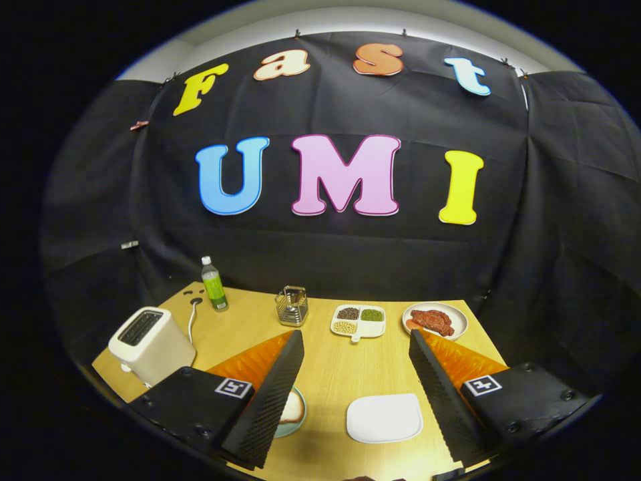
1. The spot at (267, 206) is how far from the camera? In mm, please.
745 mm.
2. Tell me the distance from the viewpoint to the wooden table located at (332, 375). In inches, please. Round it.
16 in.
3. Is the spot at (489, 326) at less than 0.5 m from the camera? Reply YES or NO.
NO.
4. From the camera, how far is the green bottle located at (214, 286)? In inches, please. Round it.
25 in.
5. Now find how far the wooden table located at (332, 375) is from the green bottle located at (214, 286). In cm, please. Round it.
47 cm.
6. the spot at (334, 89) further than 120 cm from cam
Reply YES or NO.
NO.
